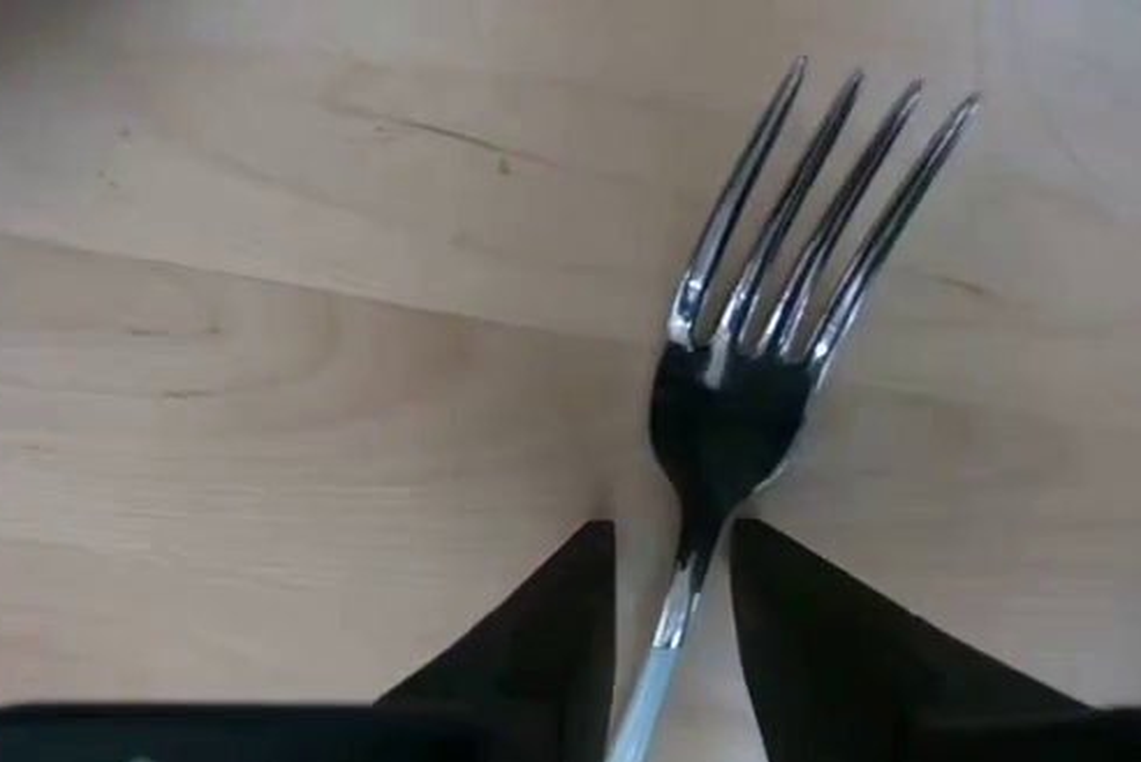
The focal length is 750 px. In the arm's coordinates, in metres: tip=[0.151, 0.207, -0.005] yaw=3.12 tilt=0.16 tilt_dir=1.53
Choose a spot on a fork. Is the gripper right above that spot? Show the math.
Fork: pixel (737, 383)
Where the gripper would land: (672, 548)
Offset right in the picture ~ 0.008 m
Offset up in the picture ~ 0.024 m
Picture right, in the arm's axes = (cos(yaw), sin(yaw)) = (cos(3.12), sin(3.12)) = (-1.000, 0.022)
Picture up, in the arm's axes = (-sin(yaw), cos(yaw)) = (-0.022, -1.000)
Move = offset right * picture right + offset up * picture up = 0.008 * (-1.000, 0.022) + 0.024 * (-0.022, -1.000) = (-0.009, -0.024) m
Target = tip + move = (0.151, 0.207) + (-0.009, -0.024) = (0.142, 0.183) m
Length of the move = sqrt((-0.009)**2 + (-0.024)**2) = 0.026 m
Lined up (within 0.02 m)? 0.026 >= 0.02, so no
